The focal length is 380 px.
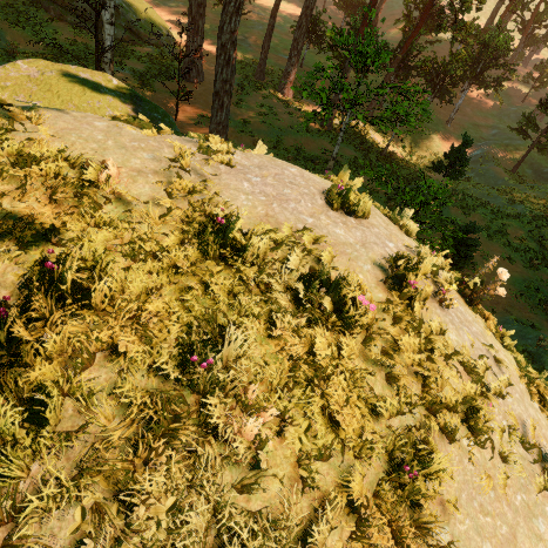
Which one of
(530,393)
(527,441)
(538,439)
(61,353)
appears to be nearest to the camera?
(61,353)

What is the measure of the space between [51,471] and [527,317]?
18783 millimetres

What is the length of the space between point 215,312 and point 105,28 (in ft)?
73.5

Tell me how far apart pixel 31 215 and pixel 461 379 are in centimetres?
446

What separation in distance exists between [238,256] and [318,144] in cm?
2194

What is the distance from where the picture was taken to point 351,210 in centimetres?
503

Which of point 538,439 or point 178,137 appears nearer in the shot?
point 538,439

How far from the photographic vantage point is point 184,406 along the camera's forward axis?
108 inches

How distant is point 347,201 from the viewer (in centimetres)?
497

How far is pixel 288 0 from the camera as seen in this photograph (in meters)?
58.6

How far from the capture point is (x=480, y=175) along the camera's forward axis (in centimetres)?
2970

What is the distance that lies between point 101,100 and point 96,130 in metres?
4.00

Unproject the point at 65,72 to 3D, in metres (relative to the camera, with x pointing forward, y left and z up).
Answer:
(7.97, 4.31, 4.22)

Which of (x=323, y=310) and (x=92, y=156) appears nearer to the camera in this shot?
(x=323, y=310)

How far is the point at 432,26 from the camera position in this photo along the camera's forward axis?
1506 inches

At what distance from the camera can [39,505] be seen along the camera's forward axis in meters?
2.16

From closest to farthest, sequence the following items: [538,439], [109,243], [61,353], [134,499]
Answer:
[134,499], [61,353], [109,243], [538,439]

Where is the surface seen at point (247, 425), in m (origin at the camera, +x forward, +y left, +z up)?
(2.67, 0.17, -1.04)

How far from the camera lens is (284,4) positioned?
56360 millimetres

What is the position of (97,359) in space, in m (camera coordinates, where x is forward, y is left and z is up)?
(2.78, 1.23, -0.60)

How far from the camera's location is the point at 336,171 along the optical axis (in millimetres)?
20862

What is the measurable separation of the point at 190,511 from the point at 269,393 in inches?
36.2
